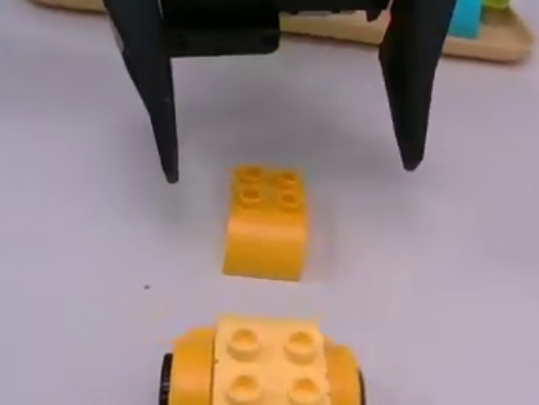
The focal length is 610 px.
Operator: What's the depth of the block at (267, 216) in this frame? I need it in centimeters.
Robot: 24.3
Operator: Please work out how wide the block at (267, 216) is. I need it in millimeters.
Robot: 32
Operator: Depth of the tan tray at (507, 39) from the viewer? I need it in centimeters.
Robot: 46.2
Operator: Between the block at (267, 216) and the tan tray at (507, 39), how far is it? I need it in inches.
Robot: 12.7
